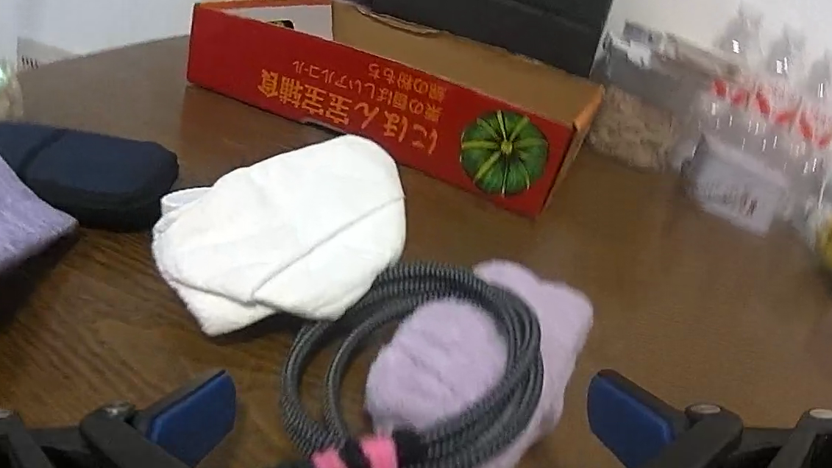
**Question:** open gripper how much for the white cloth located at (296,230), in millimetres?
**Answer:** 101 millimetres

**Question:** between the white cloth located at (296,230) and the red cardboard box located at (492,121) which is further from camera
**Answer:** the red cardboard box

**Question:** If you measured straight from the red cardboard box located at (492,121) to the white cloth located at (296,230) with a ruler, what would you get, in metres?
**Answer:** 0.184 metres

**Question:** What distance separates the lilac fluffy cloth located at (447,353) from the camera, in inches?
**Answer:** 6.7 inches

